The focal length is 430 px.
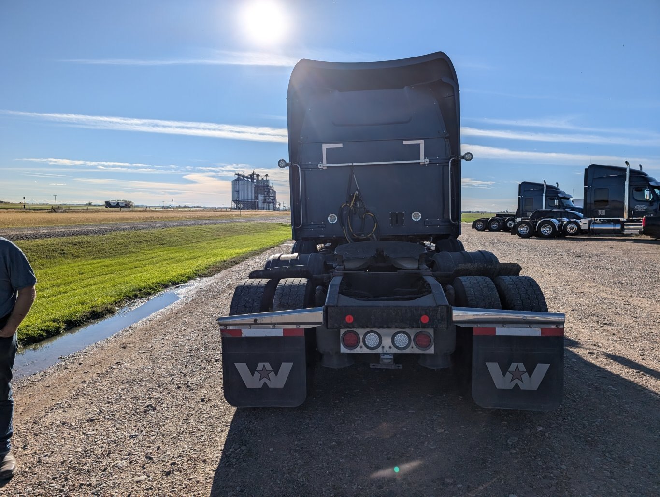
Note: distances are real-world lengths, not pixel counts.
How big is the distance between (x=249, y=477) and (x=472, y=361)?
1823 millimetres

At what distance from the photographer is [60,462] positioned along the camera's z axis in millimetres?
3025

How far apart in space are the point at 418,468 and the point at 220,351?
332 centimetres

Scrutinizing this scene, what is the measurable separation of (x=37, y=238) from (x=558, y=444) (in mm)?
23359

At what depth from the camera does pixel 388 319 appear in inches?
124

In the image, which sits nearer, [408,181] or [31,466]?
[31,466]

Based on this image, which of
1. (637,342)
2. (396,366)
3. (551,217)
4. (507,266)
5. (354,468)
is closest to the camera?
(354,468)

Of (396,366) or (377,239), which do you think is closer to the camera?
(396,366)

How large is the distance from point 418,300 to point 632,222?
85.9 feet

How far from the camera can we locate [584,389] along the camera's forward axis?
404cm

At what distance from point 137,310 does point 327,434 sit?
20.3ft

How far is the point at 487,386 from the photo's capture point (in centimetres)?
329

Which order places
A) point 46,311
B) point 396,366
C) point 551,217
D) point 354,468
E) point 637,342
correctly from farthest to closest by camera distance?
point 551,217
point 46,311
point 637,342
point 396,366
point 354,468

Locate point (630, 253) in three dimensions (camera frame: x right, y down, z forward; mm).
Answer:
(11717, 188, 16609)

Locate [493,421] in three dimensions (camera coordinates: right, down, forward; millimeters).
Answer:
(1321, 1406, 3455)

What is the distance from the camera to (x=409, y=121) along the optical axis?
5781 mm

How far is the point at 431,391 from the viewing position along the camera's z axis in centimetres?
405

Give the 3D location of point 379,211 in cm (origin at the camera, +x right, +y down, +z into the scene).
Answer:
(67, -51, 581)

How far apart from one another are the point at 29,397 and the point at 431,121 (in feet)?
18.4

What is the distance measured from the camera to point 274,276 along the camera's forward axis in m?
4.22

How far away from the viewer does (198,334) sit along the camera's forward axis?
20.4 ft

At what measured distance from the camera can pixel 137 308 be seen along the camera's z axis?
8.41 meters

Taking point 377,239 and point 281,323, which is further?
point 377,239
